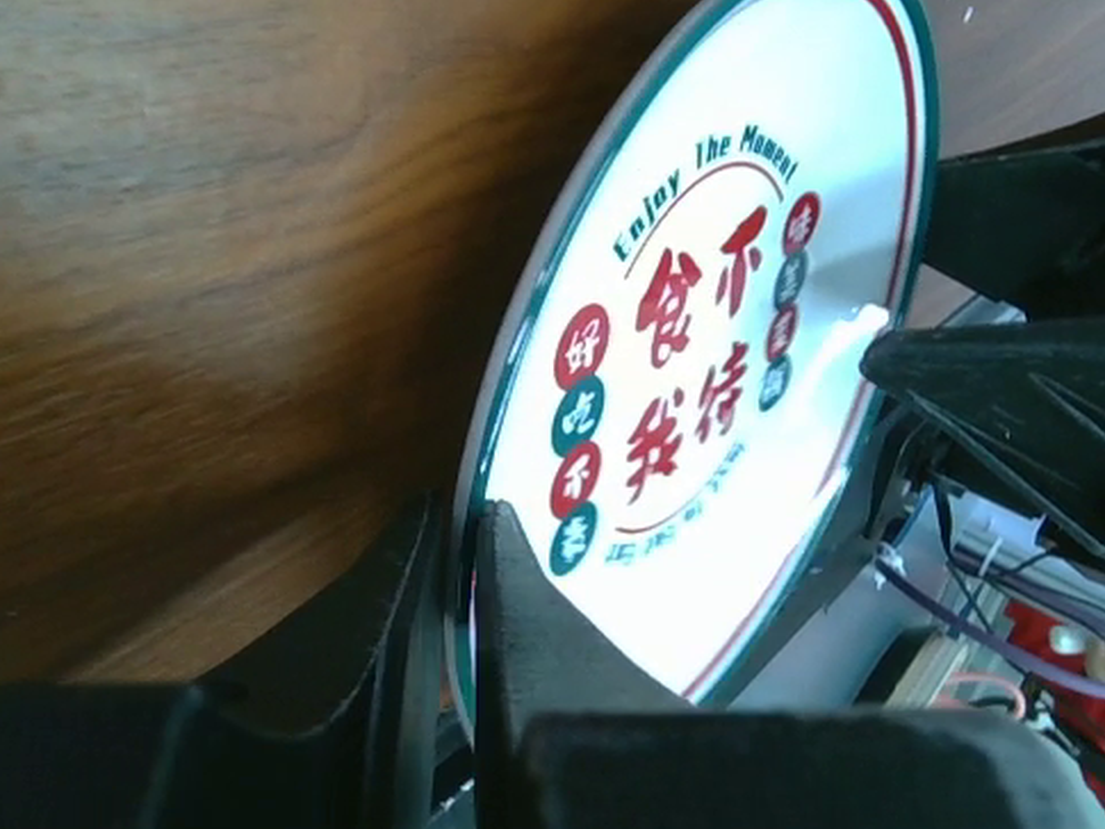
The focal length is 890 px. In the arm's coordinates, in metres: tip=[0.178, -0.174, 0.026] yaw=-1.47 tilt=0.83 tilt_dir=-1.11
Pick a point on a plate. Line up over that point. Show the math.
Plate: pixel (673, 411)
Going straight down, the gripper lands at: (381, 452)
Gap right in the picture ≈ 0.073 m
Gap up in the picture ≈ -0.022 m (measured in the arm's xy plane; from this camera angle, the point appears above the landing spot)
Picture right, in the arm's axes = (cos(yaw), sin(yaw)) = (cos(-1.47), sin(-1.47)) = (0.101, -0.995)
Picture up, in the arm's axes = (-sin(yaw), cos(yaw)) = (0.995, 0.101)
Move = gap right × picture right + gap up × picture up = 0.073 × (0.101, -0.995) + (-0.022) × (0.995, 0.101) = (-0.015, -0.075) m
New position = tip + move = (0.178, -0.174) + (-0.015, -0.075) = (0.163, -0.249) m
Distance to move = √((-0.015)² + (-0.075)²) = 0.076 m
Lined up before the move (within 0.02 m)? 0.076 ≥ 0.02, so no
